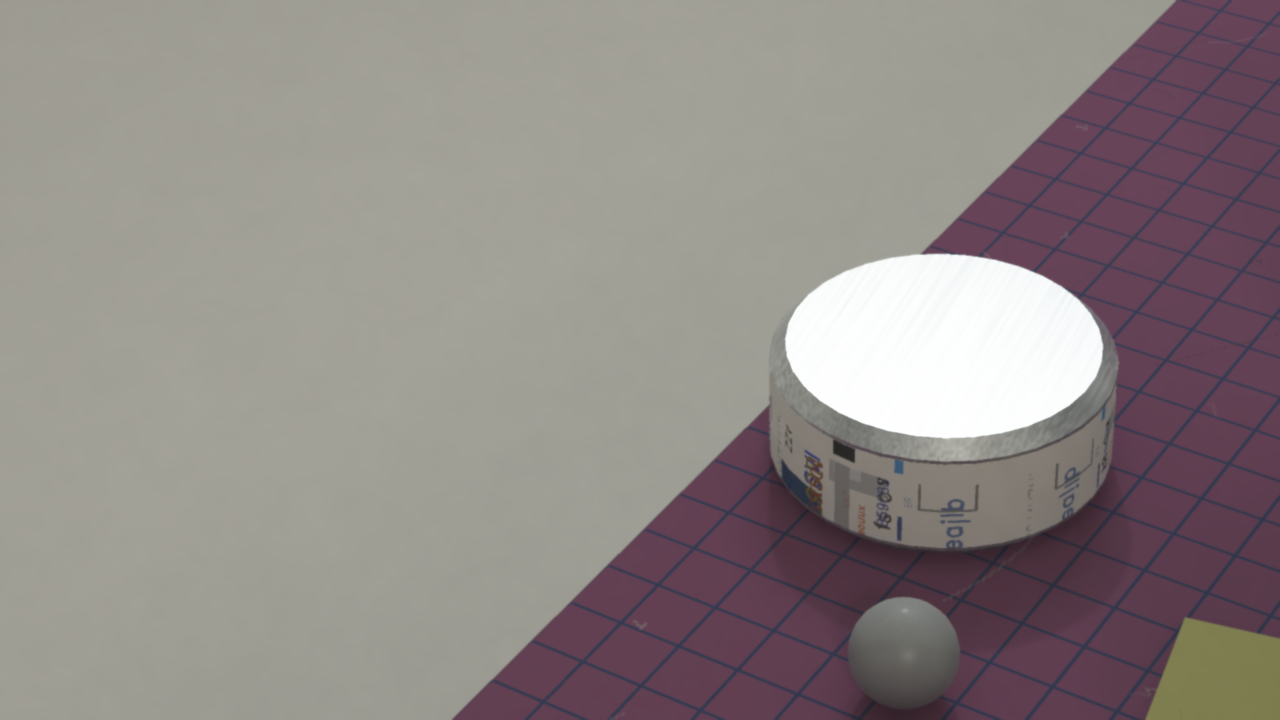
In this image, is point <1253, 111> over 60 centimetres away from the camera? Reply YES or NO.
YES.

Point <1068, 60> closer than the ball @ <903, 653>? Reply YES or NO.
NO.

the depth at point <800, 381>? Round it.
73 centimetres.

So which is further, point <840, 81> or point <1026, 438>?
Point <840, 81>.

Estimate the distance between the camera and point <871, 257>. Round it.
200 centimetres.

